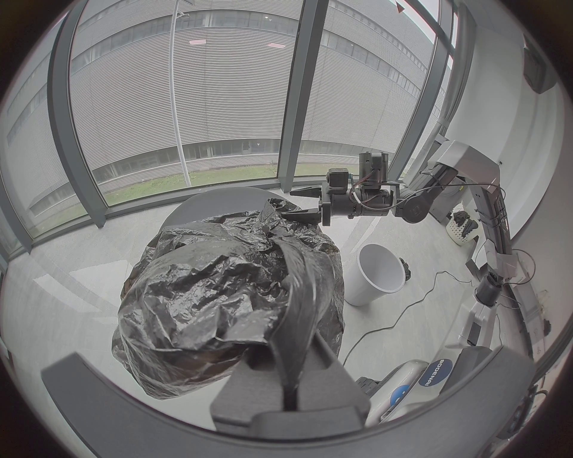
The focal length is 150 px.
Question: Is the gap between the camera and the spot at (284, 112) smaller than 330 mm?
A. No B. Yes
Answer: A. No

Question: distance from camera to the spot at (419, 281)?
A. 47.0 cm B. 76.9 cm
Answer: B. 76.9 cm

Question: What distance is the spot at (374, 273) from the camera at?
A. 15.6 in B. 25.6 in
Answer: B. 25.6 in

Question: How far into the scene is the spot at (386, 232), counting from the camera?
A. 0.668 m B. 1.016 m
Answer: B. 1.016 m

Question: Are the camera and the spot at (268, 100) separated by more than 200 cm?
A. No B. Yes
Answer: A. No

